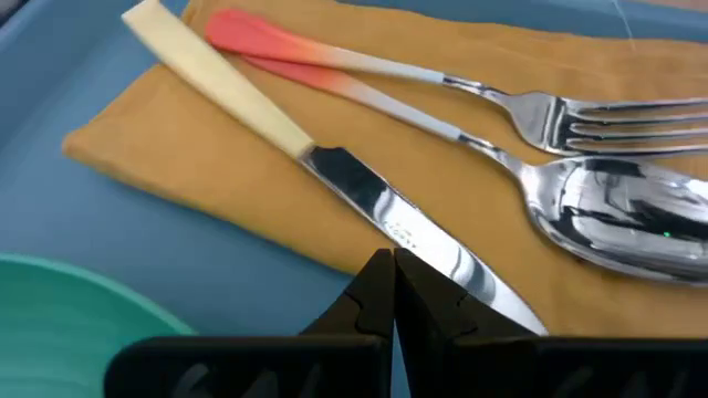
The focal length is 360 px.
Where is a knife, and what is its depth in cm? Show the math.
Pixel: (185, 53)
Edges: (326, 185), (351, 154)
Size in the image = sqrt((351 - 326)^2 + (185 - 154)^2) = 40 px
Physical size ≈ 1.5 cm
Distance from the camera = focal length * physical size / size in the image = 360 * 1.5 / 40 = 13.5 cm
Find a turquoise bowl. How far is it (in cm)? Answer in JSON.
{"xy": [74, 315], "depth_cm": 11.4}
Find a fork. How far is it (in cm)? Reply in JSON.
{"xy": [564, 125], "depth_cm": 12.9}
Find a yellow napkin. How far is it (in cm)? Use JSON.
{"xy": [163, 142], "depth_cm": 13.4}
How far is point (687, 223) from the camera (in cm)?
10.7
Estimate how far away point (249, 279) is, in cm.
12.6
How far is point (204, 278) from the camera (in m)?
0.127
